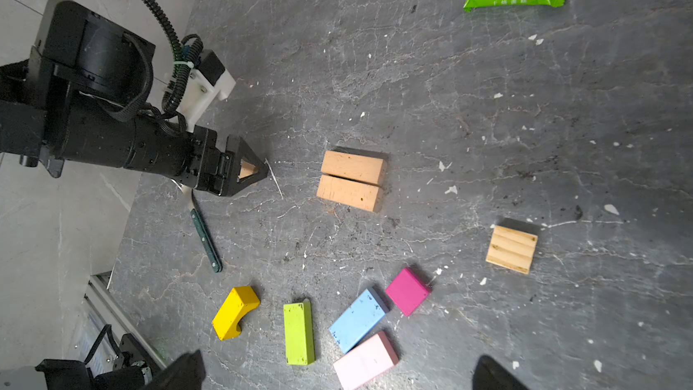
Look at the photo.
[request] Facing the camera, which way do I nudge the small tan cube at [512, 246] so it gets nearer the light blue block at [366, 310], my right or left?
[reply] right
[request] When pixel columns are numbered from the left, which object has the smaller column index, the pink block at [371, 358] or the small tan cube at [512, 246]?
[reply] the pink block
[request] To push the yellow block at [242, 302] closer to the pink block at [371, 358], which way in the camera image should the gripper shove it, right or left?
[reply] right
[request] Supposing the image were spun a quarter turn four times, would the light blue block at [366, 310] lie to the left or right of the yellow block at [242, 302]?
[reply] right
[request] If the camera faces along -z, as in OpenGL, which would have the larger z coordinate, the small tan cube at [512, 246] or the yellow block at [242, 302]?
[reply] the small tan cube
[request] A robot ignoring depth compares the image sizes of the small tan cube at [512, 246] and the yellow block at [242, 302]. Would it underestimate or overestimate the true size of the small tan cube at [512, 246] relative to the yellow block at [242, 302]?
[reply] overestimate
